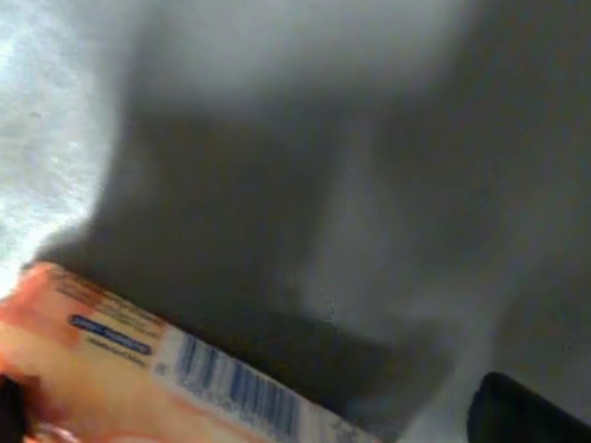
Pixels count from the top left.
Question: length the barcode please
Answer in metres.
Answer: The real-world length of the barcode comes to approximately 0.023 m.

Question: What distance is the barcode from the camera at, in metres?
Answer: The depth of the barcode is 0.094 m.

